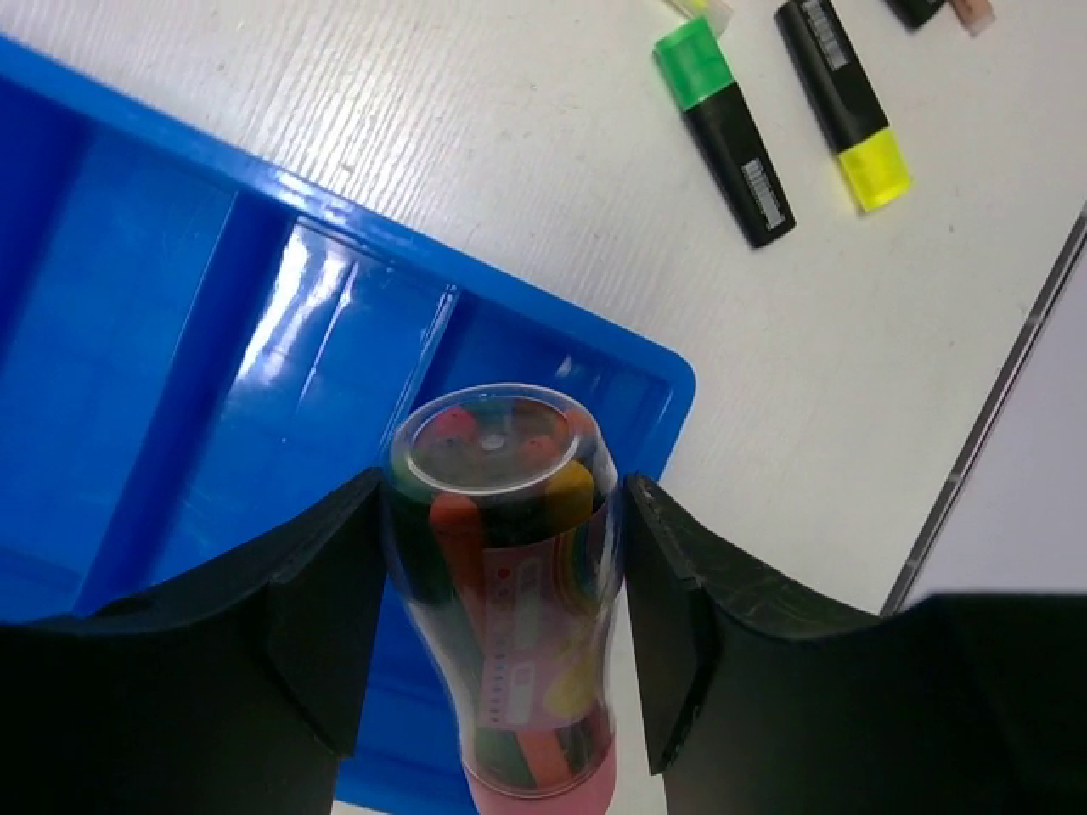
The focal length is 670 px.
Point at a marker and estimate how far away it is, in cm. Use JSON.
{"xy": [843, 101], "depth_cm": 30.9}
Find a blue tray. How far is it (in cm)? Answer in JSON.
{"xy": [225, 331], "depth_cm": 27.9}
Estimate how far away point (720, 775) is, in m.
0.074
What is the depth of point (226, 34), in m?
0.274
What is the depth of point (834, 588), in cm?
36.4
